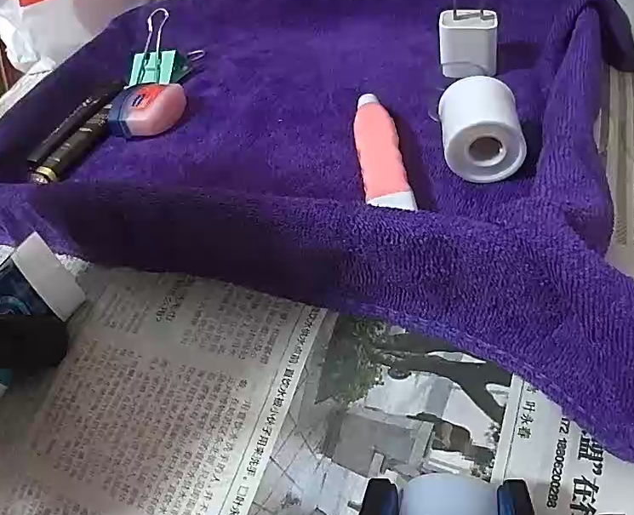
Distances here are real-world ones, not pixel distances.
Give an estimate of the distance between pixel [216, 117] and pixel [154, 268].

0.099 metres

So which is further, pixel [154, 268] or pixel [337, 245]?

pixel [154, 268]

how far apart pixel [473, 81] and pixel [337, 245]

0.090 metres

